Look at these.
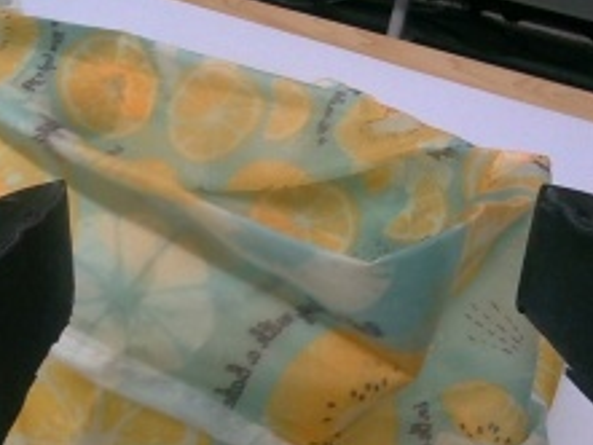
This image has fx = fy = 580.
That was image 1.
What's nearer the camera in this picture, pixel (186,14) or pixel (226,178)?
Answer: pixel (226,178)
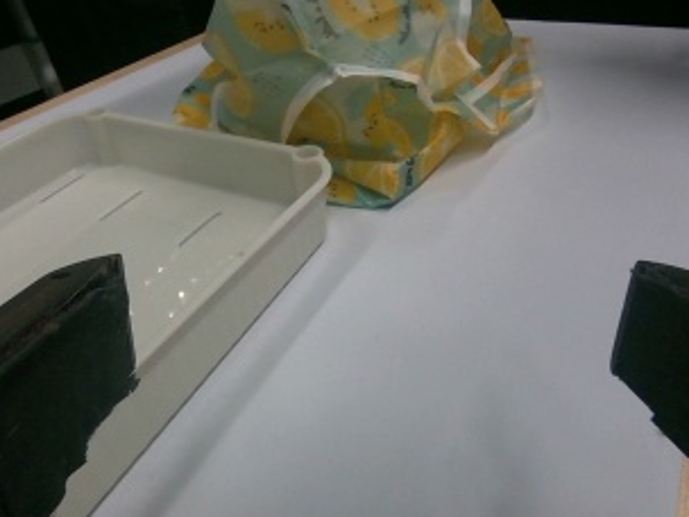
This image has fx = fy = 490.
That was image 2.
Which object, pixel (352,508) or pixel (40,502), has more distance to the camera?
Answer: pixel (352,508)
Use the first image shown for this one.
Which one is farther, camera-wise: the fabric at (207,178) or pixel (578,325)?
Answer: the fabric at (207,178)
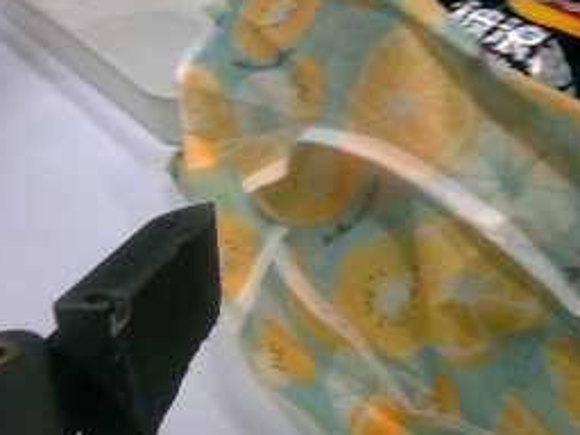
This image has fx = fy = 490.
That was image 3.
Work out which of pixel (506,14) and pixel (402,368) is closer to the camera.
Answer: pixel (402,368)
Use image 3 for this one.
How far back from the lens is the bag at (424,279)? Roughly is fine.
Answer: 15 cm
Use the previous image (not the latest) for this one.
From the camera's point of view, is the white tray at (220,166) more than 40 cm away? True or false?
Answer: false
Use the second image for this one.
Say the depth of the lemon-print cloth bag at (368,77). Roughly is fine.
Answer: 26 cm
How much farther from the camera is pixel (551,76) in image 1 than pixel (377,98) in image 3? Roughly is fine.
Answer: 163 cm
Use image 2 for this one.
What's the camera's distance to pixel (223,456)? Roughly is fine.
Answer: 17 cm
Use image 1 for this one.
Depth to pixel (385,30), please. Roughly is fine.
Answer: 189 cm
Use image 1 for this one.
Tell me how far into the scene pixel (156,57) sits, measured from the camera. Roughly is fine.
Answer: 27 cm
